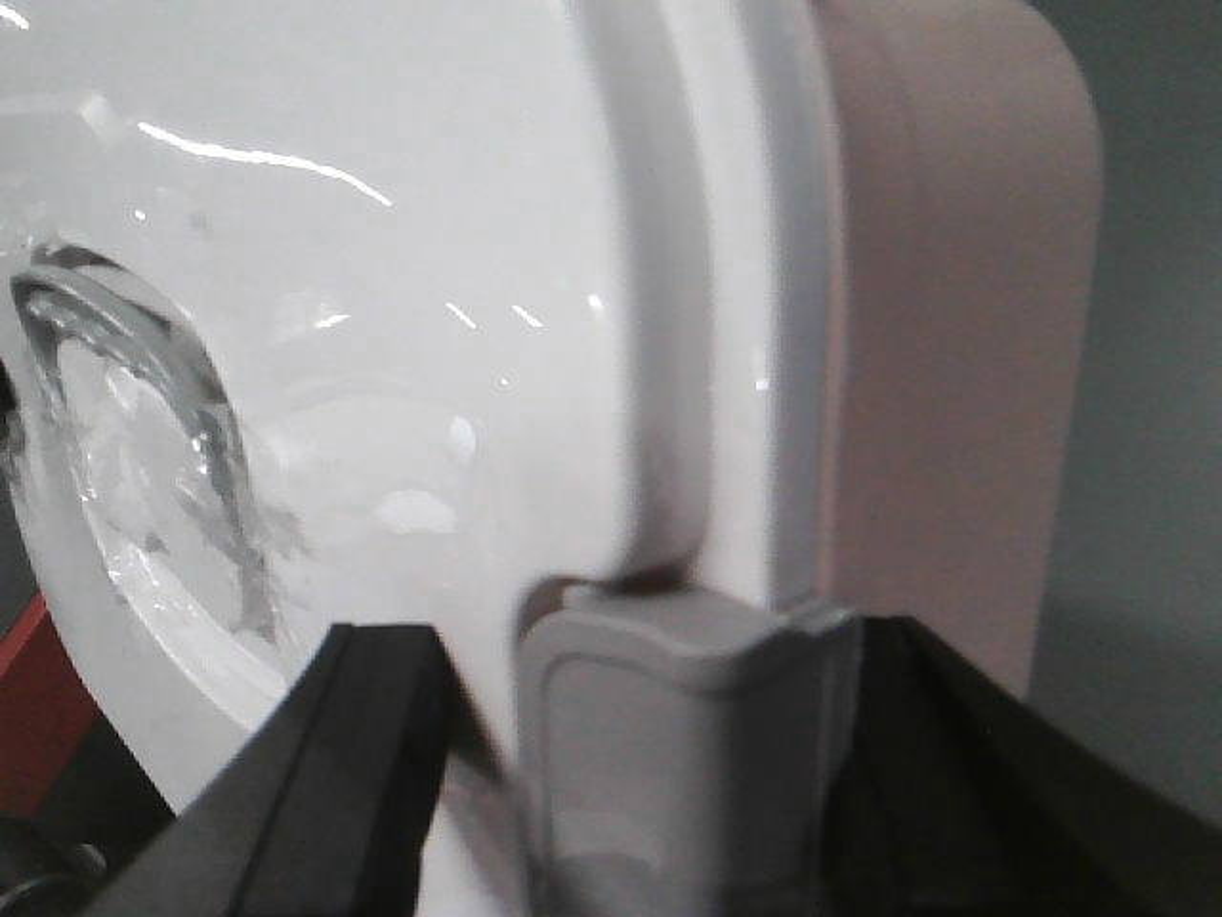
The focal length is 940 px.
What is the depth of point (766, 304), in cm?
8.0
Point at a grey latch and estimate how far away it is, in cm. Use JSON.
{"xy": [667, 744], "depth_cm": 8.1}
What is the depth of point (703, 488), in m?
0.086
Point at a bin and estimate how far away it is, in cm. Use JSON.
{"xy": [382, 287], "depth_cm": 10.0}
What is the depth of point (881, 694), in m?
0.092
